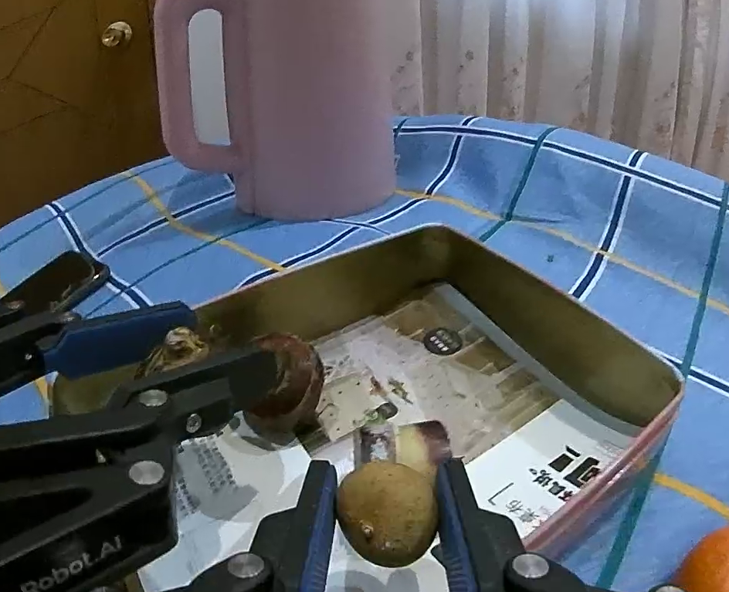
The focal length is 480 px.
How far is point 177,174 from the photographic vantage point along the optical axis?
16.07 inches

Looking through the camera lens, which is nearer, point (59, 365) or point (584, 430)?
point (59, 365)

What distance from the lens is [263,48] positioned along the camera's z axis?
0.299 meters

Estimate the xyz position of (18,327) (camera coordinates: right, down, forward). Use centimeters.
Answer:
(-10.9, 0.6, 12.0)

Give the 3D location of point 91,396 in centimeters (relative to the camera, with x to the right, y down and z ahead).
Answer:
(-11.0, 3.7, 16.4)

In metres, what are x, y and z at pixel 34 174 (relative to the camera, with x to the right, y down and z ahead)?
(-0.684, -0.274, 0.791)

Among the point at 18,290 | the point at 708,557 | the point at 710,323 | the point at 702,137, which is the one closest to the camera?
the point at 708,557

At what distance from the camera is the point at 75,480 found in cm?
6.9

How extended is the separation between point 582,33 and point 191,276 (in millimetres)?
1105

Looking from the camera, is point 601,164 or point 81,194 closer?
point 601,164

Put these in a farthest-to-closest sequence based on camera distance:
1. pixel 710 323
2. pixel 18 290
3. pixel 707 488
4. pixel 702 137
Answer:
pixel 702 137 → pixel 18 290 → pixel 710 323 → pixel 707 488

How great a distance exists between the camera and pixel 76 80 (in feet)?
2.509

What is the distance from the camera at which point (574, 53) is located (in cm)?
97.2

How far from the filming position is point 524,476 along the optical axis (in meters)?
0.160

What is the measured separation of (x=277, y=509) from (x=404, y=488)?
0.249 feet

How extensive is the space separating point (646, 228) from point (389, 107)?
0.712 feet

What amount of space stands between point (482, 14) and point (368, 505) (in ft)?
3.370

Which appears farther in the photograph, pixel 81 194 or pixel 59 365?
pixel 81 194

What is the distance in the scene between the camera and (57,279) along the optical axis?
0.298 metres

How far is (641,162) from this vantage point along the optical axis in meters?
0.308

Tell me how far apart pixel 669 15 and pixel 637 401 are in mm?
1294

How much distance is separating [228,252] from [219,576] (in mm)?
269

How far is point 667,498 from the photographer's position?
145 millimetres
